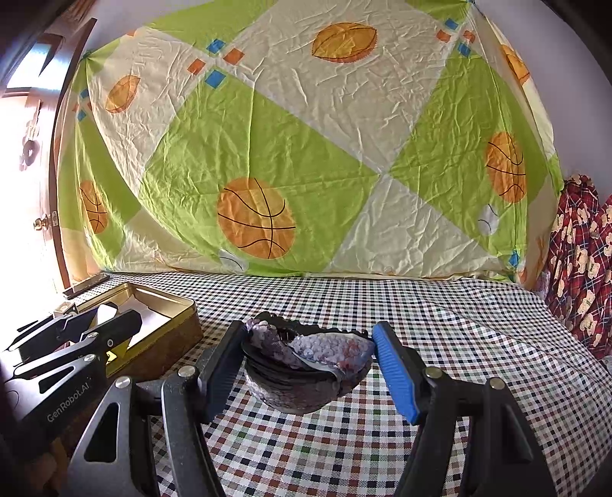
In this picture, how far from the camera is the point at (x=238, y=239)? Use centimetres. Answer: 44.0cm.
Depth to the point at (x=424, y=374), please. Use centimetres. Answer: 7.1cm.
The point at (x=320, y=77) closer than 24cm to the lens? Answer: No.
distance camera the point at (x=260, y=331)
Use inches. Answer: 4.3in.
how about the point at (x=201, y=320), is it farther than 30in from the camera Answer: No.
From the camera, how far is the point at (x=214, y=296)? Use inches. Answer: 16.0in.
